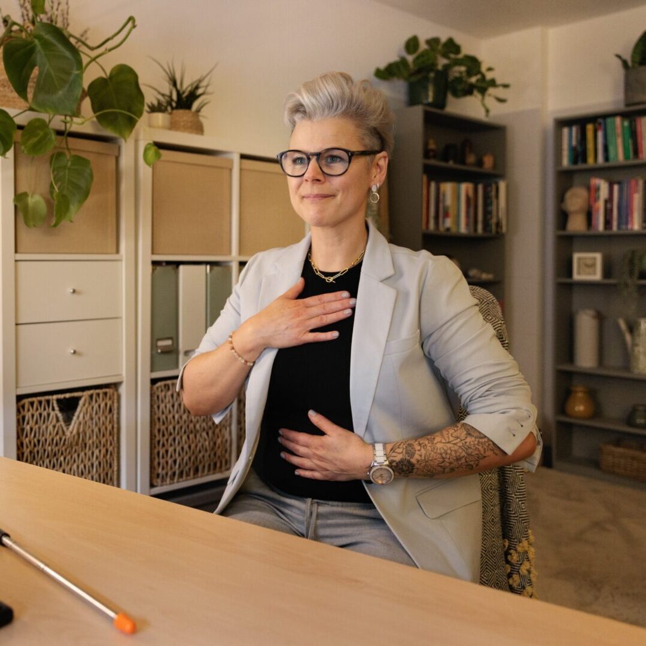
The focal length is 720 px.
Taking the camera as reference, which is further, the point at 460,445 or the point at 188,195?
the point at 188,195

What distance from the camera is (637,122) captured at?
4027 mm

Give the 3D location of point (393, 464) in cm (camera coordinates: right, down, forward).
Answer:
(14, 27, 139)

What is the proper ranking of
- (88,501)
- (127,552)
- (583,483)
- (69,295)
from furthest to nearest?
1. (583,483)
2. (69,295)
3. (88,501)
4. (127,552)

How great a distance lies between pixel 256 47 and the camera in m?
3.66

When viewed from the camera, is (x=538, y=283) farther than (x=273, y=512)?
Yes

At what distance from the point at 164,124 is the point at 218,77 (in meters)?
0.70

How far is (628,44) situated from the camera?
4281 mm

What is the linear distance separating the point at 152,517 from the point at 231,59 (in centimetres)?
297

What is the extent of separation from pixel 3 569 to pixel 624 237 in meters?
4.15

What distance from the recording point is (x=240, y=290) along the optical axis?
1.73 metres

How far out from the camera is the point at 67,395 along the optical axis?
262 cm

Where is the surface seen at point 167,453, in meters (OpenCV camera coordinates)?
(-0.63, 0.53, 2.92)

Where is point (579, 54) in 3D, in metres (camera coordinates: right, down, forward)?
(1.60, -1.67, 4.50)

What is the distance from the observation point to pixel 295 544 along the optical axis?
38.4 inches

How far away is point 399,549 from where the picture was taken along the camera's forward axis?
1.38 metres

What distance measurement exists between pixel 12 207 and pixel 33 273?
9.1 inches

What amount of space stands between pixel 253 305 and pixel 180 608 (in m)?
0.95

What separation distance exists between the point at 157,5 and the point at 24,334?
1678 mm

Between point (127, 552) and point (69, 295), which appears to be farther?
point (69, 295)

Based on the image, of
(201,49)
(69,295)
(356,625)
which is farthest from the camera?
(201,49)

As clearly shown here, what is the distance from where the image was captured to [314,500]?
1.49 metres

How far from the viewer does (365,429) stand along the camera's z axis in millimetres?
1462
